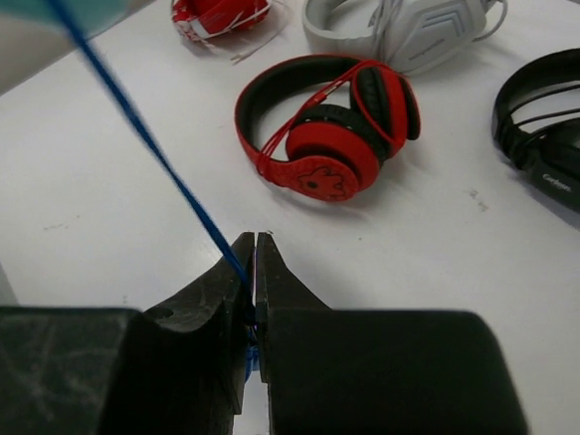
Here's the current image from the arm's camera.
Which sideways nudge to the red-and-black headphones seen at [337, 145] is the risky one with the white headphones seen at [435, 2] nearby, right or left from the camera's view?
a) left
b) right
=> b
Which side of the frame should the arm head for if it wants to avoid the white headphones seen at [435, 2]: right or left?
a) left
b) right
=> a
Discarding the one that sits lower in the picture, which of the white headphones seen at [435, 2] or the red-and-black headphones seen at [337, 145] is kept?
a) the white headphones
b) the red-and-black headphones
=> a
